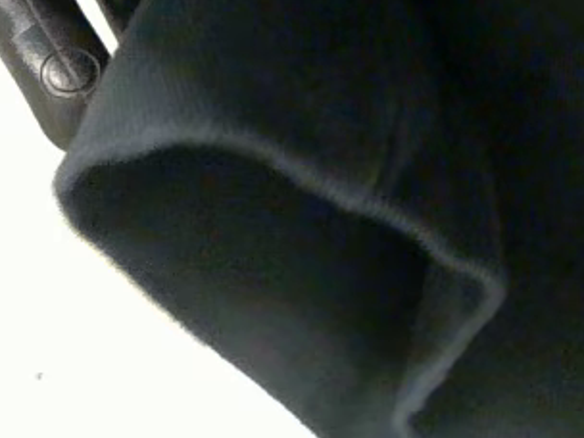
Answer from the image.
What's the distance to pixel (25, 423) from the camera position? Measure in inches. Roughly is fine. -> 21
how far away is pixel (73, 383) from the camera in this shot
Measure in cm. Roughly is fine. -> 56
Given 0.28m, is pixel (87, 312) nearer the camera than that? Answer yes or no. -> no
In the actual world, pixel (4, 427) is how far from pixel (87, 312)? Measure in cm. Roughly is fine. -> 9
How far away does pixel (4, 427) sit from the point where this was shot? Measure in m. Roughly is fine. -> 0.54
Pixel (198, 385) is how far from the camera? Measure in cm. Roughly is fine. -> 56
